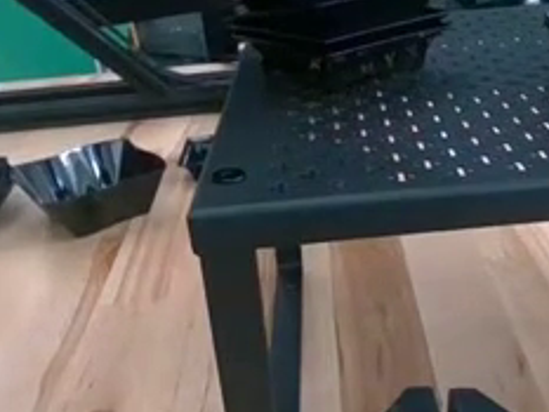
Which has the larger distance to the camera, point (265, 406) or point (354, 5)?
point (354, 5)
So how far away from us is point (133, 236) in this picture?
0.52 meters
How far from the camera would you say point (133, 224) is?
0.54 meters
